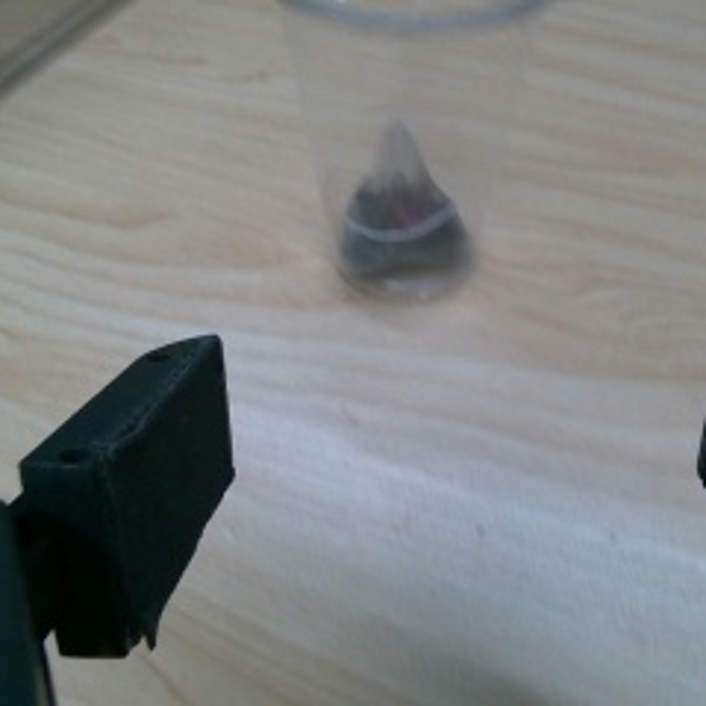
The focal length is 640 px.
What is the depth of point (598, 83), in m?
0.291
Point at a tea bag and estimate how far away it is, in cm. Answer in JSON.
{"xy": [404, 233], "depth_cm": 18.7}
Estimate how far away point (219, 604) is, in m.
0.149
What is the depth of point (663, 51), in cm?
31.1
